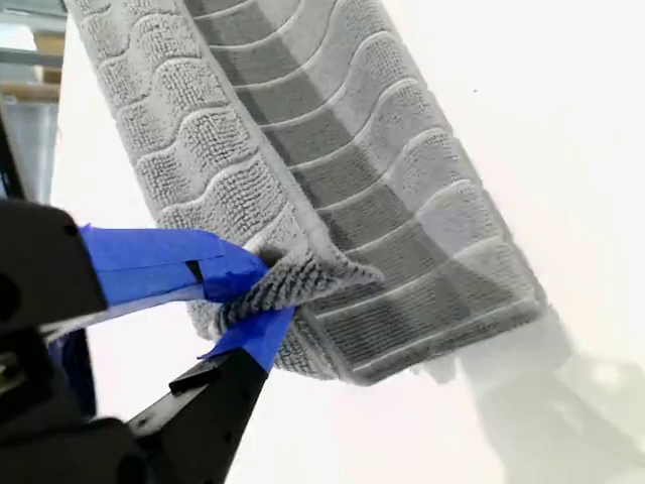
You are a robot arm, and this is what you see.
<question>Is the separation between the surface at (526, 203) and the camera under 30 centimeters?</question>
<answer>Yes</answer>
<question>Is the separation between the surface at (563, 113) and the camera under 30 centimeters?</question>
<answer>Yes</answer>
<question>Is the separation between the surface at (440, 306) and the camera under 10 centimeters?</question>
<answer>No</answer>
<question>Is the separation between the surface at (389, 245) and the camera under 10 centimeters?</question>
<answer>No</answer>
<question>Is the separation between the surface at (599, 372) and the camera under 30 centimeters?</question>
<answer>Yes</answer>
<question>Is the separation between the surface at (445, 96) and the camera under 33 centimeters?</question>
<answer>Yes</answer>
